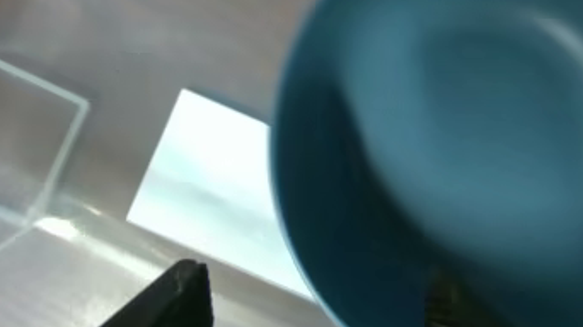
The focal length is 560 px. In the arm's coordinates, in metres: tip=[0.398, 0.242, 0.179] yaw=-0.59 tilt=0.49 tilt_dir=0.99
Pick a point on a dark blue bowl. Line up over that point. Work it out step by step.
Dark blue bowl: pixel (529, 135)
Spot straight below the gripper: (314, 218)
Offset right in the image ≈ 0.094 m
Offset up in the image ≈ 0.032 m
Image right, in the arm's axes = (cos(yaw), sin(yaw)) = (cos(-0.59), sin(-0.59)) = (0.831, -0.556)
Image up, in the arm's axes = (-sin(yaw), cos(yaw)) = (0.556, 0.831)
Move = offset right · image right + offset up · image up = 0.094 · (0.831, -0.556) + 0.032 · (0.556, 0.831) = (0.096, -0.026) m
Goal = tip + move = (0.398, 0.242) + (0.096, -0.026) = (0.494, 0.216) m
Distance to move = √(0.096² + (-0.026)²) = 0.099 m
Lined up before the move (within 0.02 m)? 0.099 ≥ 0.02, so no
